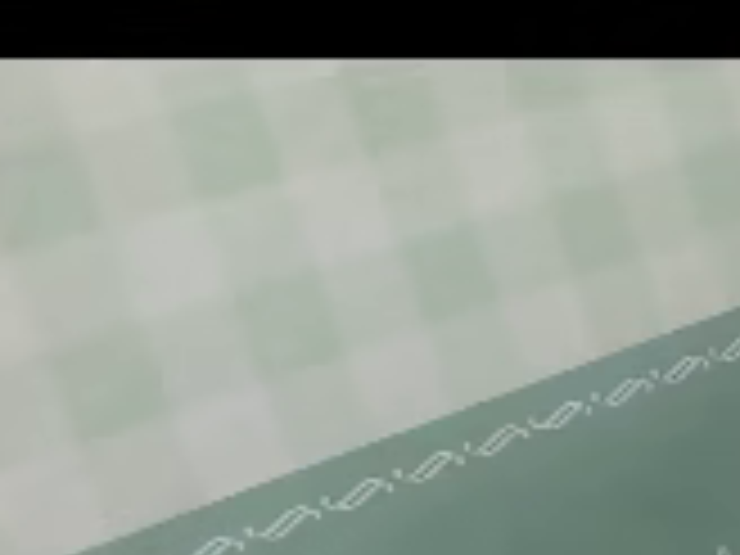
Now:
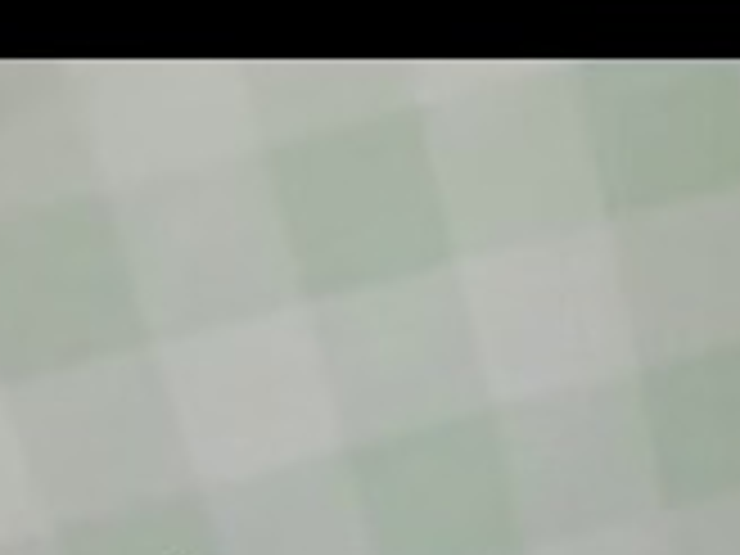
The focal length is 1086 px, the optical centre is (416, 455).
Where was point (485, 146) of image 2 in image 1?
[297, 115]
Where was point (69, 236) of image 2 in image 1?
[53, 161]
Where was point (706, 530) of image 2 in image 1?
[452, 340]
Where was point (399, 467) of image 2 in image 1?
[266, 303]
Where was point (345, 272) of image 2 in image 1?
[223, 184]
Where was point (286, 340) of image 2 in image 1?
[191, 225]
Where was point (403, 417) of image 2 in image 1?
[266, 272]
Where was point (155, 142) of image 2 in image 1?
[105, 107]
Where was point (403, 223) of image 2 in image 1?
[255, 156]
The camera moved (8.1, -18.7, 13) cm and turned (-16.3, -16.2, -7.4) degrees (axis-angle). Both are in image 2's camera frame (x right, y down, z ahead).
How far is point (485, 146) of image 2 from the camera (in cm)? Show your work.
In image 1: (297, 115)
Lens distortion: small
With the camera's turn undone = (297, 115) rotated by (16.3, 16.2, 7.4) degrees = (689, -273)
Disparity in y = -273 − 146 = -419 px
Pixels from centre = -273 − 455 = -728 px
Depth = (focal length × move down − pixels from centre × move ahead) / disparity = (1086 × (-18.7) − (-728) × 13) / (-419) = (-20308.2 − (-9464)) / (-419) = -10844.2 / (-419) = 25.9 cm
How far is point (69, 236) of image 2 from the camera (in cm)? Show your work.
In image 1: (53, 161)
Lens distortion: small
With the camera's turn undone = (53, 161) rotated by (16.3, 16.2, 7.4) degrees = (413, -214)
Disparity in y = -214 − 236 = -450 px
Pixels from centre = -214 − 455 = -669 px
Depth = (focal length × move down − pixels from centre × move ahead) / disparity = (1086 × (-18.7) − (-669) × 13) / (-450) = (-20308.2 − (-8697)) / (-450) = -11611.2 / (-450) = 25.8 cm
